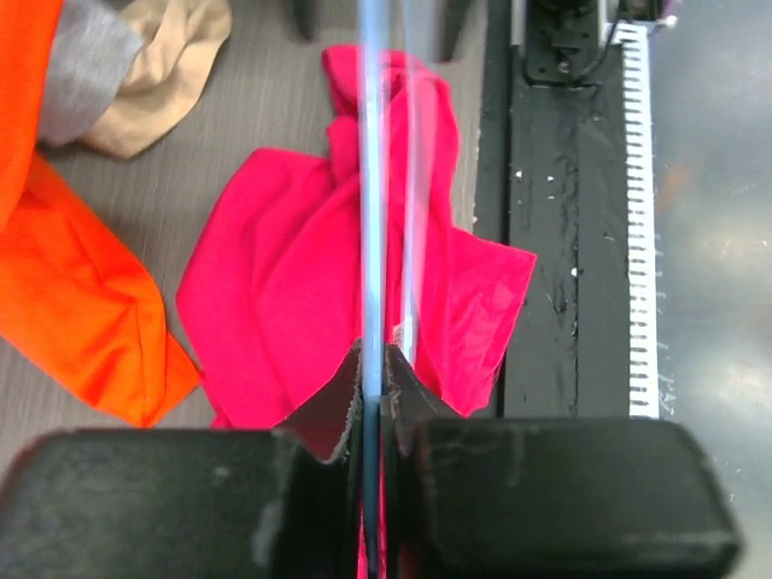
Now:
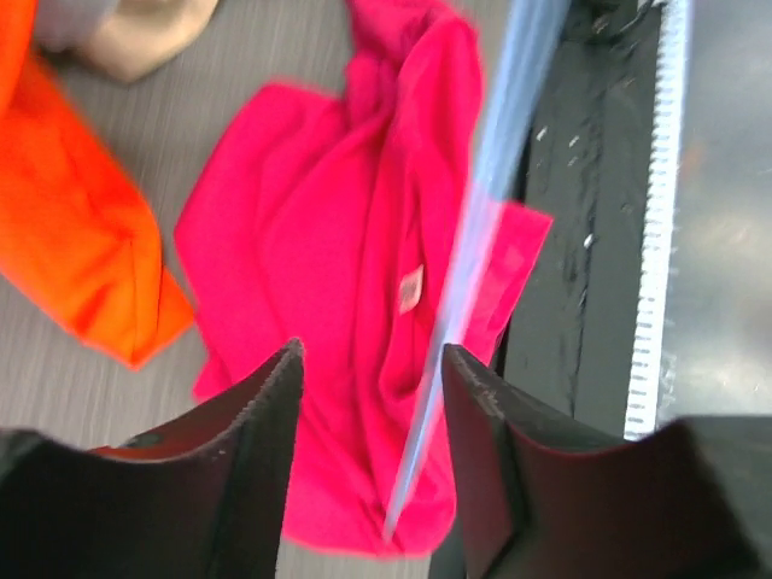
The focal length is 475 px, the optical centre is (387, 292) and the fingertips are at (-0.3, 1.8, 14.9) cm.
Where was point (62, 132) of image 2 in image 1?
[67, 217]
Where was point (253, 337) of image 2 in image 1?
[256, 391]
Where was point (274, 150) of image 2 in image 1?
[266, 212]
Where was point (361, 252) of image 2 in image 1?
[354, 303]
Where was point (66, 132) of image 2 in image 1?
[71, 216]
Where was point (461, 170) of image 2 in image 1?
[444, 218]
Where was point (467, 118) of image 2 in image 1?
[445, 169]
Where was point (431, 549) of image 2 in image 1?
out of view
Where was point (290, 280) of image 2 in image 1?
[287, 334]
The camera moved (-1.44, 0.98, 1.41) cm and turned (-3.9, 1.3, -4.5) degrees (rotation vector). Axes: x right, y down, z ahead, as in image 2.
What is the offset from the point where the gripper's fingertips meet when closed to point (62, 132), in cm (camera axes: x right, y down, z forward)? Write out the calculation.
Same point in image 1: (67, 217)
Lens distortion: small
Without the rotation = (67, 217) rotated by (3.9, -1.3, 4.5) degrees = (54, 156)
Disparity in y = 156 - 132 = 24 px
Pixels from centre = 156 - 292 = -136 px
Depth = (focal length * move down - pixels from centre * move ahead) / disparity = (475 * 0.98 - (-136) * 1.41) / 24 = (465.5 - (-191.76)) / 24 = 657.26 / 24 = 27.4 cm
Right of the camera: about -19.0 cm
Down from the camera: about -9.4 cm
From the fingertips = (right, down, depth) - fingertips = (-19.0, -9.4, 27.4) - (-0.3, 1.8, 14.9) = (-18.7, -11.2, 12.5) cm
Would closing now pinch that exact spot? no
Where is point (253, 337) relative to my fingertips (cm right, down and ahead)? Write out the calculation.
Same point in image 1: (256, 391)
Lens distortion: small, but the parallax is too slight for a reliable depth
Estimated depth: about 33.3 cm
Right of the camera = (x - centre x) * depth / focal length = (253 - 387) * 33.3 / 475 = -9.4 cm
Down from the camera = (y - centre y) * depth / focal length = (337 - 292) * 33.3 / 475 = 3.2 cm
From the fingertips = (right, down, depth) - fingertips = (-9.4, 3.2, 33.3) - (-0.3, 1.8, 14.9) = (-9.1, 1.4, 18.4) cm
Would closing now pinch that exact spot? no
